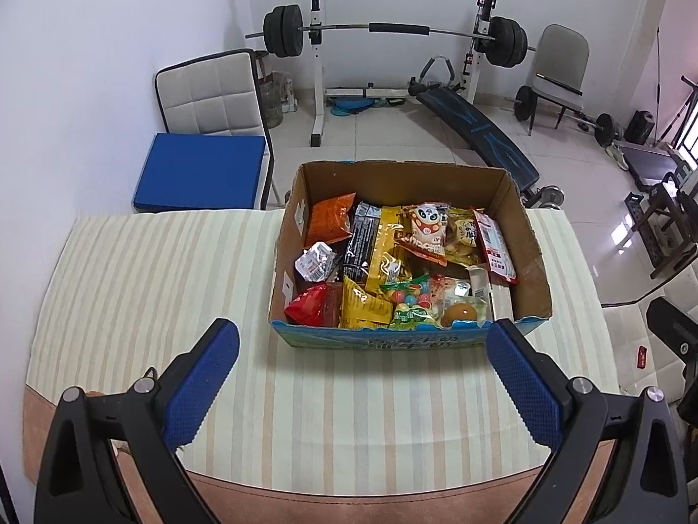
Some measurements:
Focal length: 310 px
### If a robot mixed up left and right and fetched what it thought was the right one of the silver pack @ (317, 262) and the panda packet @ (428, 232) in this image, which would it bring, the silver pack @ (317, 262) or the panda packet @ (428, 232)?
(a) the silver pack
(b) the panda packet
a

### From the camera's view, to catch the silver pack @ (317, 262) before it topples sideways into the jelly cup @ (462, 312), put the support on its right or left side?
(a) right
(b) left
a

